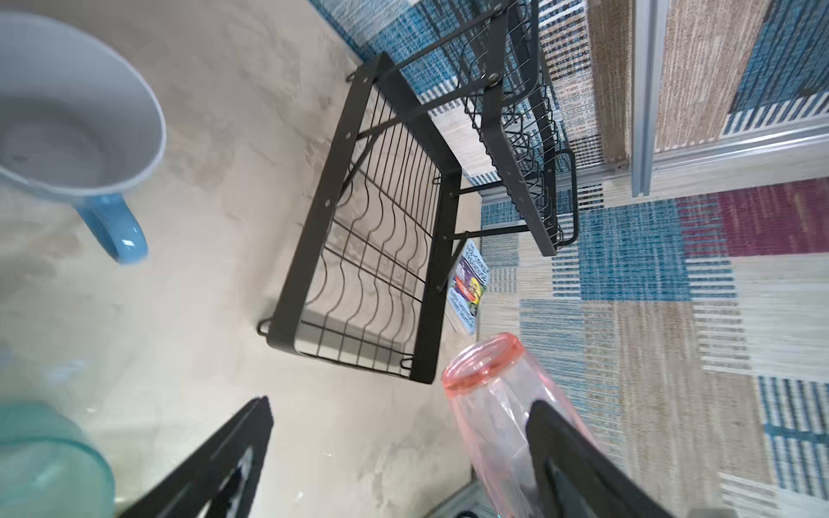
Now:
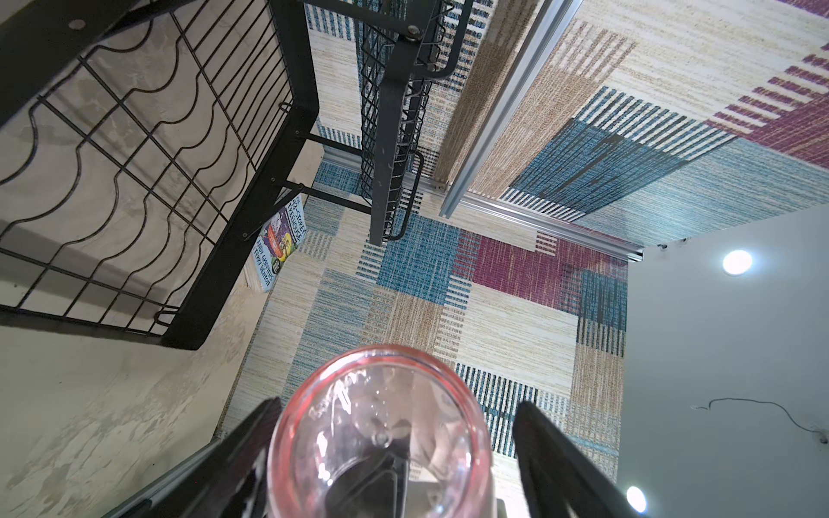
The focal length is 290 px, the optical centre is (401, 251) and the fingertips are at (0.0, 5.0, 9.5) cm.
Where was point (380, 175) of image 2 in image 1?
[517, 192]
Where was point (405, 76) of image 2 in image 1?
[499, 112]
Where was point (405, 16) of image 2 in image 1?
[483, 73]
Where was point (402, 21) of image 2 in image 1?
[481, 79]
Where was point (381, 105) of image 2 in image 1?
[489, 143]
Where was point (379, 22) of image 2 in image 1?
[468, 90]
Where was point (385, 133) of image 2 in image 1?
[503, 160]
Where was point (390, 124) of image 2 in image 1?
[502, 153]
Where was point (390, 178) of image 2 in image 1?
[528, 191]
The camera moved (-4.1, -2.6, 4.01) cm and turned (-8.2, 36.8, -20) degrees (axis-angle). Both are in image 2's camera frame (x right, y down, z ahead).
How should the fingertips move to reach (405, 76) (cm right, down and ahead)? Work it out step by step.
In image 1: (499, 112)
Lens distortion: small, but non-square pixels can throw off triangulation
Depth: about 20.2 cm
Right of the camera: about 0.3 cm
Down from the camera: about -11.5 cm
Offset = (right, down, depth) - fingertips = (0.3, -11.5, 20.2) - (0.0, 5.0, 9.5) = (0.3, -16.5, 10.7) cm
Between the fingers? no
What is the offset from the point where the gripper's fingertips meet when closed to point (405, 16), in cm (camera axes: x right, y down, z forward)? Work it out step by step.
In image 1: (483, 73)
Lens distortion: small, but non-square pixels can throw off triangulation
Depth: about 21.9 cm
Right of the camera: about 0.4 cm
Down from the camera: about -16.7 cm
Offset = (right, down, depth) - fingertips = (0.4, -16.7, 21.9) - (0.0, 5.0, 9.5) = (0.4, -21.7, 12.4) cm
Between the fingers? no
